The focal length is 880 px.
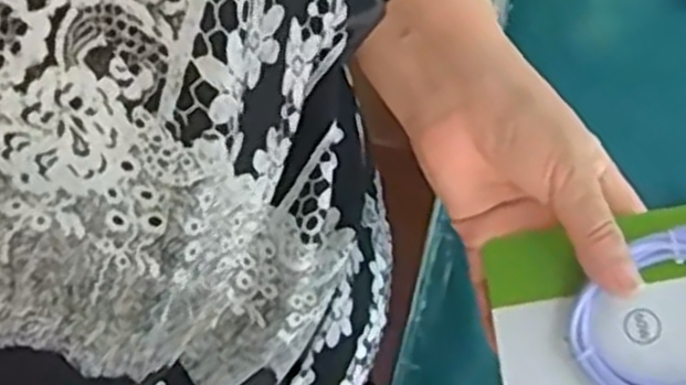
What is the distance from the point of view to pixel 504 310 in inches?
15.22

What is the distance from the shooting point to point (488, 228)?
400 mm

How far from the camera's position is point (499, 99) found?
356 mm

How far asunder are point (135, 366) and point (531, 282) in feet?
0.712

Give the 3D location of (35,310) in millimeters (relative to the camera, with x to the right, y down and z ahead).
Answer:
(-63, 24, 190)

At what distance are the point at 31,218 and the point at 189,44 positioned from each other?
58 mm

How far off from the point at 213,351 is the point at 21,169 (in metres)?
0.131

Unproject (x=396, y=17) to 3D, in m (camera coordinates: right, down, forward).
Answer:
(0.023, -0.075, 0.370)

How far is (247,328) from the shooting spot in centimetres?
31.3

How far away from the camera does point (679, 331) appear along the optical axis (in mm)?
364

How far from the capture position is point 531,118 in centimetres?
35.3

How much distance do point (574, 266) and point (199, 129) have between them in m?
0.219

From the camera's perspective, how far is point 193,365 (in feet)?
1.009

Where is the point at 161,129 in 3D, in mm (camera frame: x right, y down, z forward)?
(-44, -16, 221)

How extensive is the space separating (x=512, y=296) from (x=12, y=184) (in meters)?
0.249

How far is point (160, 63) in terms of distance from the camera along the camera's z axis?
220 mm

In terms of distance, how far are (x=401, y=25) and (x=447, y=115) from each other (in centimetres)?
4.3

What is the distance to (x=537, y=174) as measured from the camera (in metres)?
0.360
